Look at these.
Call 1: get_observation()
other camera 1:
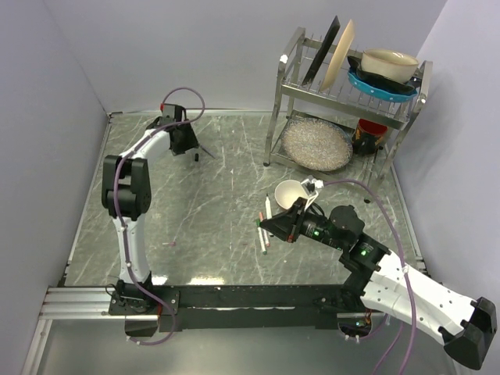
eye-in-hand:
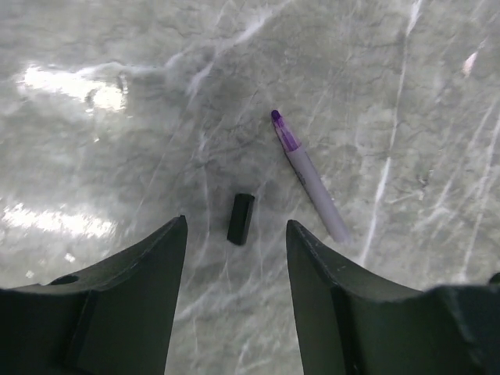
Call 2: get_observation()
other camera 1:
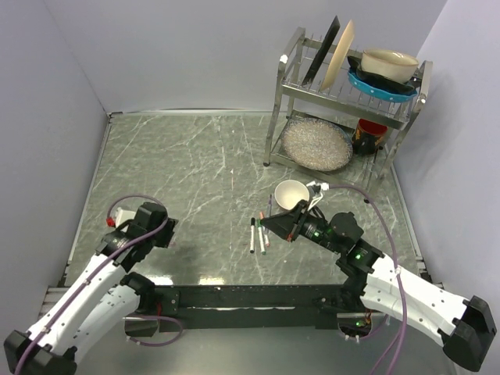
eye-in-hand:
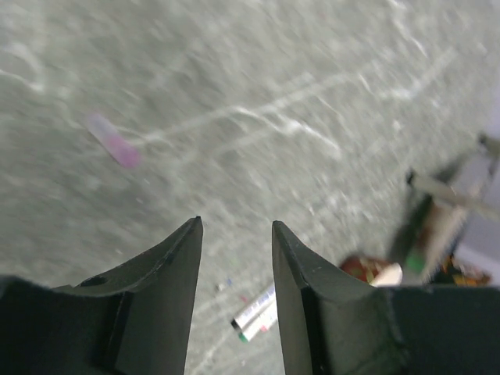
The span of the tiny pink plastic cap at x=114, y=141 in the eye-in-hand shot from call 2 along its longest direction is 1.7in.
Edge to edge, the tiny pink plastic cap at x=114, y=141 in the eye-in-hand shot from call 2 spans 0.5in.
